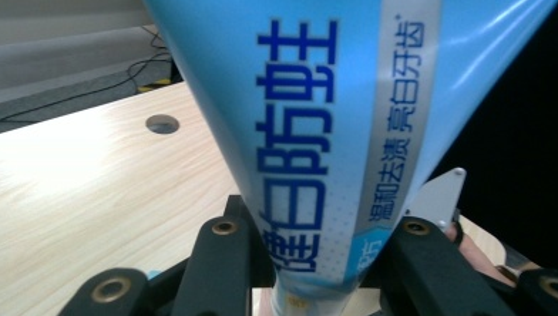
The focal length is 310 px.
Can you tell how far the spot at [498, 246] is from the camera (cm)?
Roughly 47.4 centimetres.
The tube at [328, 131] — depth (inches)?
About 2.0 inches from the camera.
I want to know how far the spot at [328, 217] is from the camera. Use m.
The camera is 0.060 metres from the spot at [328, 217].
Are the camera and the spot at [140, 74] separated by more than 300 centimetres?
No
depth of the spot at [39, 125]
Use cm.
Roughly 40.2 centimetres from the viewpoint.
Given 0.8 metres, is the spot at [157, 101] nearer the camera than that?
Yes
